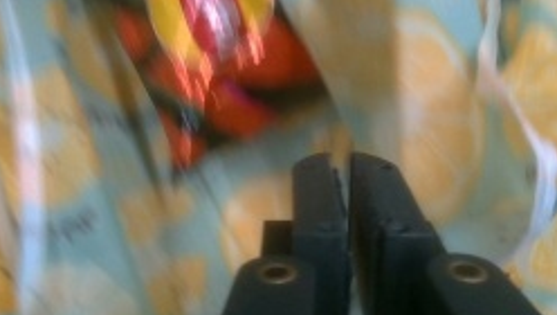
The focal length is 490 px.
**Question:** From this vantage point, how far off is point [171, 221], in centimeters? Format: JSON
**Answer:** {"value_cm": 18.2}

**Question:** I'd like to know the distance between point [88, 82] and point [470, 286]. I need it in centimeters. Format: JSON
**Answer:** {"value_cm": 16.9}

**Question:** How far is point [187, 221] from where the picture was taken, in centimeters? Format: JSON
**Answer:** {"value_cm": 18.2}

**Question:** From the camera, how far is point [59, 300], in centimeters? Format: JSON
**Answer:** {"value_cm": 16.7}

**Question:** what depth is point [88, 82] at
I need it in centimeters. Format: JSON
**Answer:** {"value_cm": 19.2}

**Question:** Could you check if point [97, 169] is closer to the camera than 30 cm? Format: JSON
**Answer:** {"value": true}

